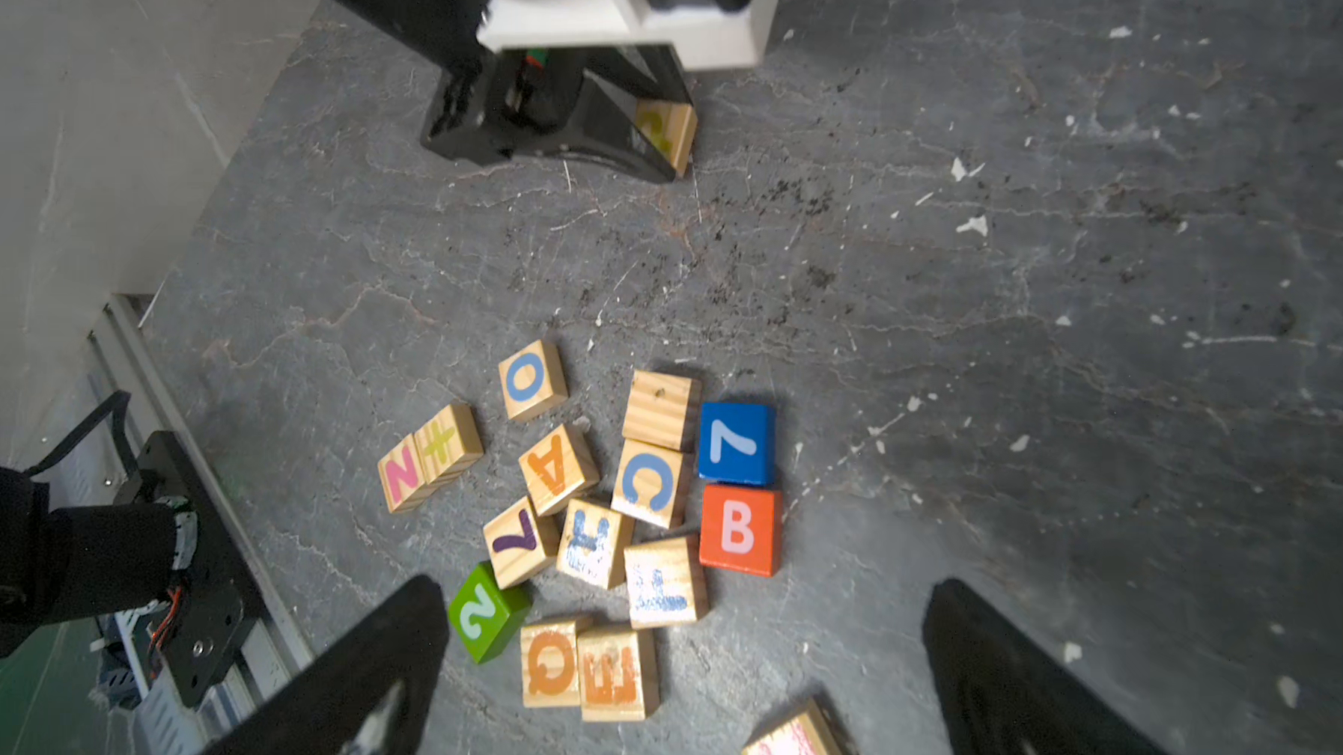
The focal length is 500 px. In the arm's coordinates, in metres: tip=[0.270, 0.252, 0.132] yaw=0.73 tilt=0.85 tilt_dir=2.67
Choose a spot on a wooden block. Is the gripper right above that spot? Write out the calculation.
Wooden block: pixel (666, 584)
Where the gripper would land: (809, 542)
Error right in the picture ≈ -0.056 m
Error up in the picture ≈ -0.017 m
Picture right, in the arm's axes = (cos(yaw), sin(yaw)) = (cos(0.73), sin(0.73)) = (0.745, 0.667)
Picture up, in the arm's axes = (-sin(yaw), cos(yaw)) = (-0.667, 0.745)
Move = error right × picture right + error up × picture up = -0.056 × (0.745, 0.667) + (-0.017) × (-0.667, 0.745) = (-0.030, -0.050) m
New position = tip + move = (0.270, 0.252) + (-0.030, -0.050) = (0.240, 0.202) m
Length of the move = √((-0.030)² + (-0.050)²) = 0.058 m
Lined up (within 0.02 m)? 0.058 ≥ 0.02, so no
